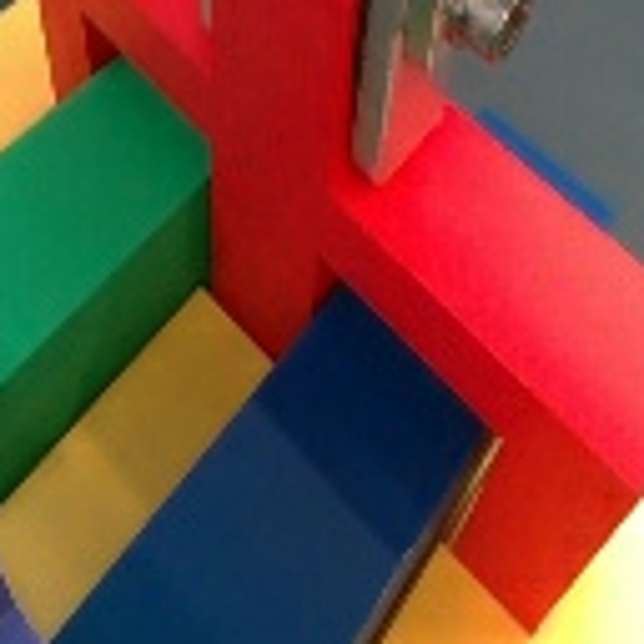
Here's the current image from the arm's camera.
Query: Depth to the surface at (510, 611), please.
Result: 17.0 cm.
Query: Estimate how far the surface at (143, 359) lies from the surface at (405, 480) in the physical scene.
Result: 6.9 cm.
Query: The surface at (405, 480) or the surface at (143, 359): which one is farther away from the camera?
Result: The surface at (143, 359).
